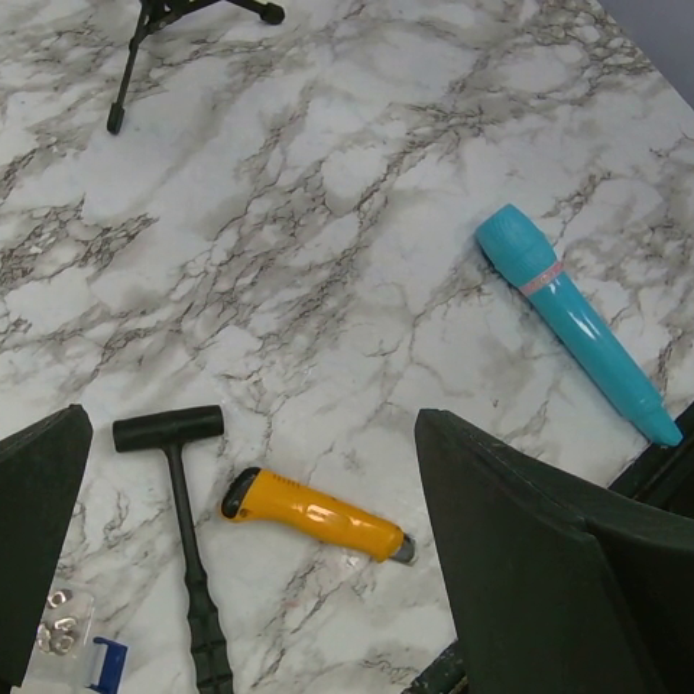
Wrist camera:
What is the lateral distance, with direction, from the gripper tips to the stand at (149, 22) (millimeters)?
From here, 101 millimeters left.
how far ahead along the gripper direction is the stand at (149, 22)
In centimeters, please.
About 42.4 centimeters.
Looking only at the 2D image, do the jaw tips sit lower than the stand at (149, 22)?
Yes.
